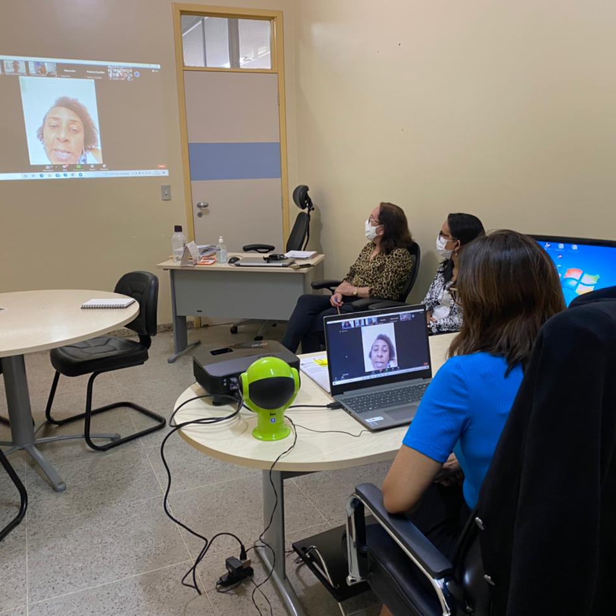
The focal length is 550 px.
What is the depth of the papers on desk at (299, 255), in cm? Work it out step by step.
Endpoints: (284, 253), (317, 254)
Physical size ≈ 25.1 cm
Size in the image = √((317 − 284)² + (254 − 253)²) = 33 px
Distance from the camera = focal length × physical size / size in the image = 550 × 25.1 / 33 = 418.3 cm
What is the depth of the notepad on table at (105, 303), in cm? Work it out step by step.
Endpoints: (81, 304), (134, 302)
Physical size ≈ 26.2 cm
Size in the image = √((134 − 81)² + (304 − 302)²) = 53 px
Distance from the camera = focal length × physical size / size in the image = 550 × 26.2 / 53 = 271.9 cm
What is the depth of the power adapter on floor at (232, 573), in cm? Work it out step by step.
Endpoints: (220, 577), (252, 577)
Physical size ≈ 11.3 cm
Size in the image = 252 − 220 = 32 px
Distance from the camera = focal length × physical size / size in the image = 550 × 11.3 / 32 = 194.2 cm
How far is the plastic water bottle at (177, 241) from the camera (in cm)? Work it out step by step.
Endpoints: (178, 224), (178, 262)
Physical size ≈ 28.6 cm
Size in the image = 262 − 224 = 38 px
Distance from the camera = focal length × physical size / size in the image = 550 × 28.6 / 38 = 413.9 cm
